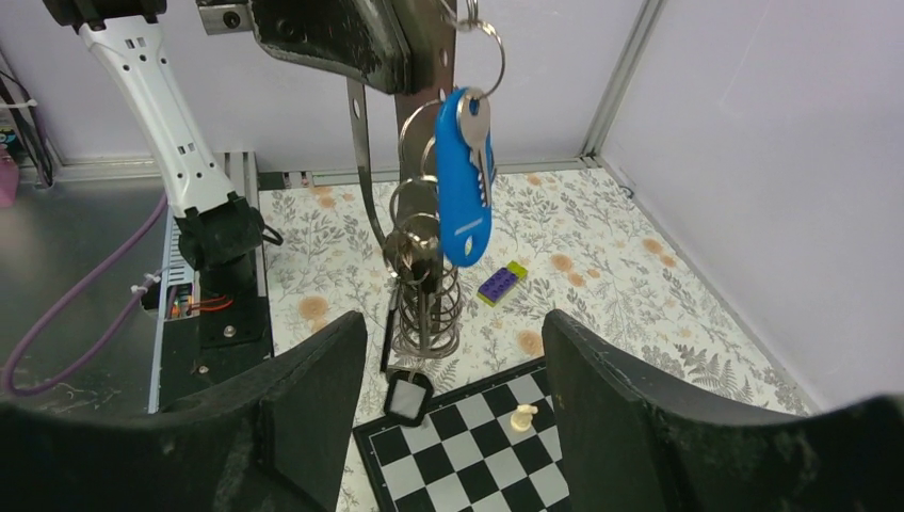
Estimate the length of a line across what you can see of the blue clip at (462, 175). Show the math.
Actual span ≈ 4.7 cm
Opposite edges: (457, 91), (468, 266)
Span in the image = sqrt((468 - 457)^2 + (266 - 91)^2) = 175 px
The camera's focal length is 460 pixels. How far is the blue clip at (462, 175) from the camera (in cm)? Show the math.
Distance = focal length * actual span / span in the image = 460 * 4.7 / 175 = 12.4 cm
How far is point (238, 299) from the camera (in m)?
0.601
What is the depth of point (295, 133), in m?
0.829
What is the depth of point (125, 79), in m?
0.437
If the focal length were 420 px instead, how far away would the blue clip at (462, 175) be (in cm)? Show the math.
Distance = focal length * actual span / span in the image = 420 * 4.7 / 175 = 11.3 cm
